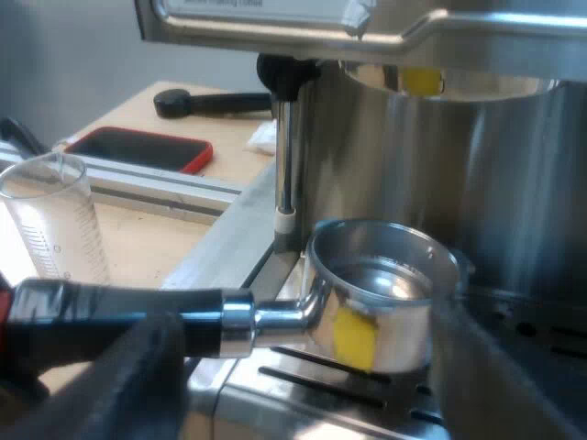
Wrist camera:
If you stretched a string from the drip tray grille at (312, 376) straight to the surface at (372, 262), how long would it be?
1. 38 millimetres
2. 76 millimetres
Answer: 2
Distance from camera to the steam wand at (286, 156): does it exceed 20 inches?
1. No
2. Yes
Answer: 1
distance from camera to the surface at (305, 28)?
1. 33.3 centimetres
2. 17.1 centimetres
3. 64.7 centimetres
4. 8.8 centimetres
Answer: 2
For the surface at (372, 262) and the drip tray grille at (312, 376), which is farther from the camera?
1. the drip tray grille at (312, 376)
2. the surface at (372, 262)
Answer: 1
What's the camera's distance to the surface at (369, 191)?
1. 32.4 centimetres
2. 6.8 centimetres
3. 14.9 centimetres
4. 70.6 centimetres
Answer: 1
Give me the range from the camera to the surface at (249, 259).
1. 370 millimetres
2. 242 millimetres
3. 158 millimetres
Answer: 1
